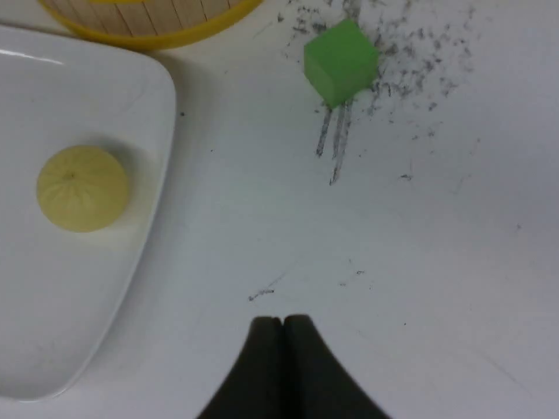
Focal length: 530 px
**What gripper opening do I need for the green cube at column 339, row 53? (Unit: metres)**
Something like 0.046 metres.

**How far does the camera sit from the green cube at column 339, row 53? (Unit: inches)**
Around 13.0 inches.

